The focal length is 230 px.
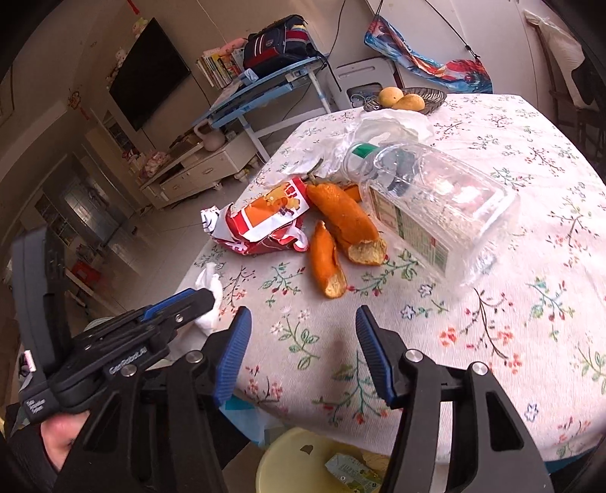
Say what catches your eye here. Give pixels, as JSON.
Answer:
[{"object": "clear plastic bottle", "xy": [442, 205]}, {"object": "yellow bin", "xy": [303, 462]}]

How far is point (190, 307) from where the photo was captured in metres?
0.15

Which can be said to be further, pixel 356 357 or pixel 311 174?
pixel 311 174

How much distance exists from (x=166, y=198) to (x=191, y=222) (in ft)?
2.87

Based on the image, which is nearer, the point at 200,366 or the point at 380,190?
the point at 200,366

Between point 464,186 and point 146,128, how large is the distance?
2879mm

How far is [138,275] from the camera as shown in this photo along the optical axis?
166.2 cm

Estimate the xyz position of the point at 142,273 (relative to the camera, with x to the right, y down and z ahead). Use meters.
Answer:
(-1.348, 0.161, 1.625)

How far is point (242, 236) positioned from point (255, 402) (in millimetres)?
140

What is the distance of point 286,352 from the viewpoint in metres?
0.14

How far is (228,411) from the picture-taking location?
25.3 centimetres

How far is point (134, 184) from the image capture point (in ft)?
9.29

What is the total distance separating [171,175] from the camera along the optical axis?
1876 mm

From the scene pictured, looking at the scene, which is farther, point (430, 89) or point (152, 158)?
point (152, 158)

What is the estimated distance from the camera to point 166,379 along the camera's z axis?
0.198 ft

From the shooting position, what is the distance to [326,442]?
338 mm

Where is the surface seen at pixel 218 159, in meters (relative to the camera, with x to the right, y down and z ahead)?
(-0.597, -0.670, 1.482)

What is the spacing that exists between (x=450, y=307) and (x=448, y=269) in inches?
1.09
